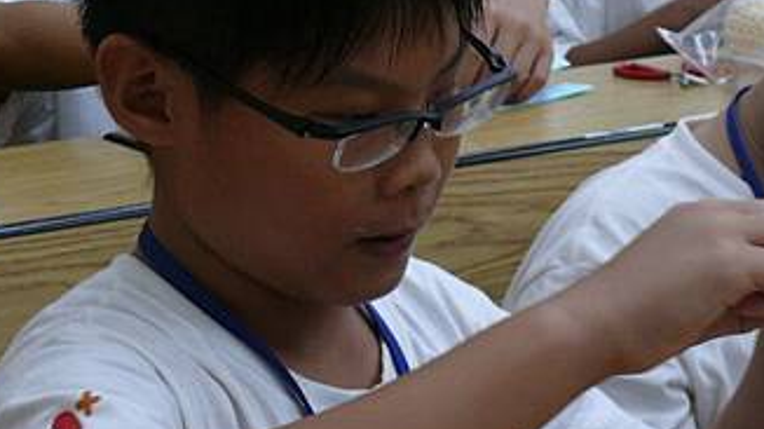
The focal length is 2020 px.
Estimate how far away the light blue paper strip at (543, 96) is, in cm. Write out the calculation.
Edges: (505, 103), (592, 86)
True span ≈ 9.9 cm
Span in the image = √((592 − 505)² + (103 − 86)²) = 89 px
Depth = focal length × true span ÷ span in the image = 2020 × 9.9 ÷ 89 = 224.7 cm
